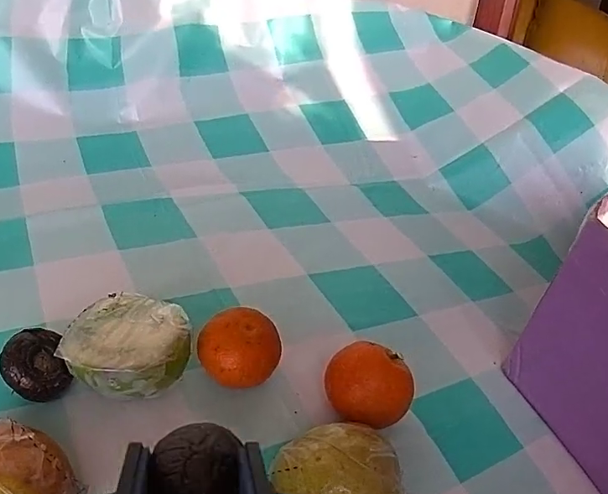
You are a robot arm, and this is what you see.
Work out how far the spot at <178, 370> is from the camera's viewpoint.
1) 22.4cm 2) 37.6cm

1

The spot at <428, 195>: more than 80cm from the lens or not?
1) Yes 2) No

2

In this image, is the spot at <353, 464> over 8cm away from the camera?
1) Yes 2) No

1

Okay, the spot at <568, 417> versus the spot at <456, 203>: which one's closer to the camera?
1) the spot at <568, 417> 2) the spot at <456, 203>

1

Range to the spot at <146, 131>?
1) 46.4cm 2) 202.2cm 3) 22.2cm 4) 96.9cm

1

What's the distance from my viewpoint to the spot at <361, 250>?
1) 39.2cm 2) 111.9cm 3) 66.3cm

1

